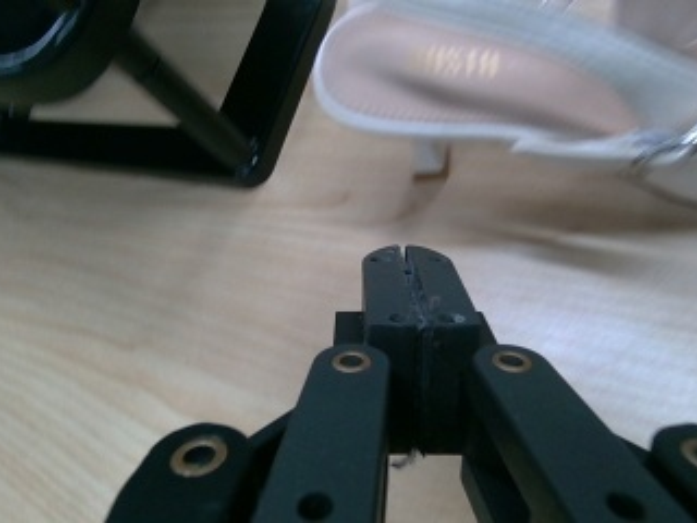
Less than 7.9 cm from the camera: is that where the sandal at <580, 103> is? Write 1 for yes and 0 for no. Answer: 0
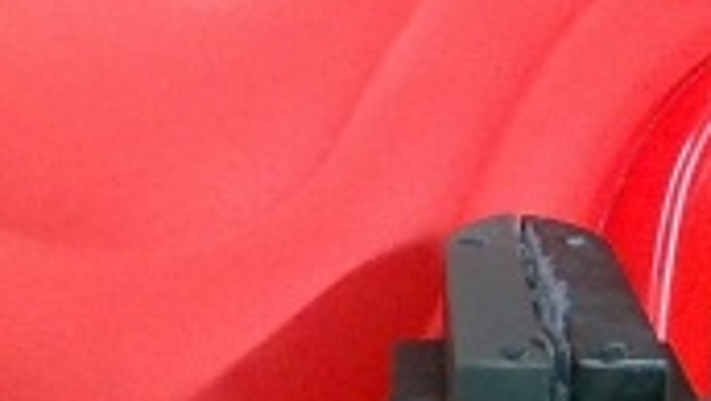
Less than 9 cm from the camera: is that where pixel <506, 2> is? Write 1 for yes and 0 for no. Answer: 0
